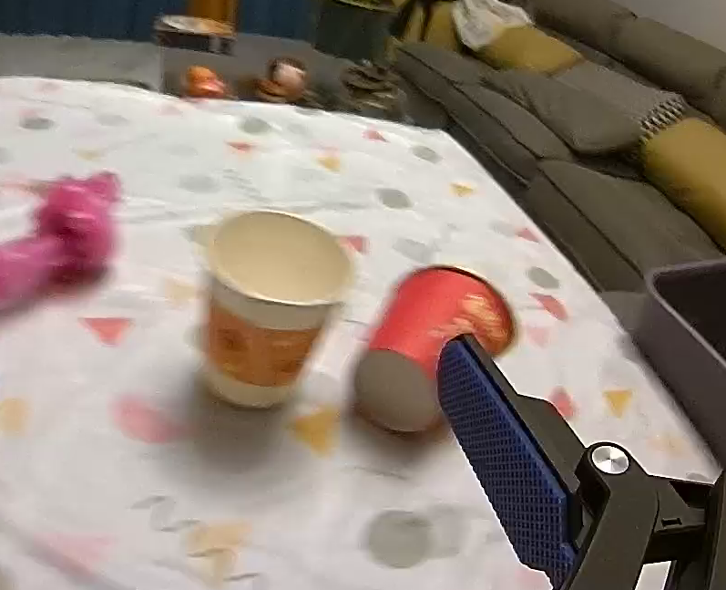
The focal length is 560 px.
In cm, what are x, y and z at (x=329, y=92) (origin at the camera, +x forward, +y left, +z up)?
(116.9, 6.5, 44.3)

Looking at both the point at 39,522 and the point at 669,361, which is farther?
the point at 669,361

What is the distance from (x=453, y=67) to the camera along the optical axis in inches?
89.80

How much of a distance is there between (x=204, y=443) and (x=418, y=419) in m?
0.104

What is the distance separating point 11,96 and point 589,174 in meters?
1.564

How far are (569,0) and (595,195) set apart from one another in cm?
159.9

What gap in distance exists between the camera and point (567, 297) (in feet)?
1.485

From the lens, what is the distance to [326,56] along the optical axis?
1.343 metres

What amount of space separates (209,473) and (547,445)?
18.6cm

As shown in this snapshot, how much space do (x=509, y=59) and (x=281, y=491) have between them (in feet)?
8.259

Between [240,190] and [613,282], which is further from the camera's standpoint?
[613,282]

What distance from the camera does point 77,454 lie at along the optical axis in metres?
0.217

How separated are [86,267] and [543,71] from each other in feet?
7.765

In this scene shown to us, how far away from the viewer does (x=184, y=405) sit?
0.260 meters

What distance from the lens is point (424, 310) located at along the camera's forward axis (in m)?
0.293

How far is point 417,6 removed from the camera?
8.371 feet

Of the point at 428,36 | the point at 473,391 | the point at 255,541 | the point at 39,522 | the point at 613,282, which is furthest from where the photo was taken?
the point at 428,36

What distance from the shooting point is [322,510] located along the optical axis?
0.786 ft

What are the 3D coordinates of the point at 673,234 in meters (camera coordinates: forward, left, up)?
(1.412, -0.907, 0.121)

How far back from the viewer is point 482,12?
8.267 feet

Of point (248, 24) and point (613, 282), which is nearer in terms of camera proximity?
point (613, 282)

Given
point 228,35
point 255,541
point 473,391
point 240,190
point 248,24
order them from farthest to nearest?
point 248,24, point 228,35, point 240,190, point 255,541, point 473,391

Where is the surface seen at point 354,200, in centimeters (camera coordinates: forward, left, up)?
(48.2, 0.7, 8.2)
